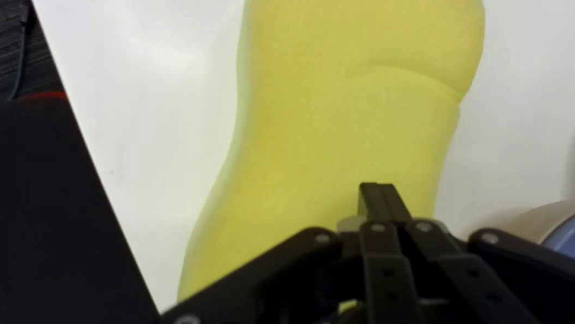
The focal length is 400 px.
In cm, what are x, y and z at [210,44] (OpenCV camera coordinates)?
(-4.6, -7.1, 24.4)

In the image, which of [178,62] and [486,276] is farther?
[178,62]

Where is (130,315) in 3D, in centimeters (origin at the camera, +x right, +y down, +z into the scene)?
(-20.2, 19.8, 52.6)

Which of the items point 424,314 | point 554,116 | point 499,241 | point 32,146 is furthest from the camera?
point 32,146

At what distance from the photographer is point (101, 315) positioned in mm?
520

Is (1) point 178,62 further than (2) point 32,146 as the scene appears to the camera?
No

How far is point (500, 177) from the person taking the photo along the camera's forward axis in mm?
280

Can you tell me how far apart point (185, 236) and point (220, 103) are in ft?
0.270

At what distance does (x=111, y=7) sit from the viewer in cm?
23.5

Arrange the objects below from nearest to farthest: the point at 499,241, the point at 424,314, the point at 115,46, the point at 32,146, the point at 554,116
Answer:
the point at 424,314 → the point at 499,241 → the point at 115,46 → the point at 554,116 → the point at 32,146

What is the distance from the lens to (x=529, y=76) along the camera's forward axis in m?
0.283

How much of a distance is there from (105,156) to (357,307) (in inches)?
7.49

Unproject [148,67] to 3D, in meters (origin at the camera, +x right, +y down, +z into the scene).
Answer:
(-0.080, -0.055, 0.239)

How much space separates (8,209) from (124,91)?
362mm

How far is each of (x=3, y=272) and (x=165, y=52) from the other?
1.372ft

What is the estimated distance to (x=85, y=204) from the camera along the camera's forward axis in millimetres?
508

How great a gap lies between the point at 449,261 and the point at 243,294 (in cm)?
5.2

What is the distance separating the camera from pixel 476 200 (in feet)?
0.910

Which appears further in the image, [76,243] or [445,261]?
[76,243]

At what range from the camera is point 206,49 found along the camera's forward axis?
244 millimetres

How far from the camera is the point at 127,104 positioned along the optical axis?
23.7 cm

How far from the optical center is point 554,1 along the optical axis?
0.285 meters

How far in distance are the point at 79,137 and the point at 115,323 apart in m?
0.239
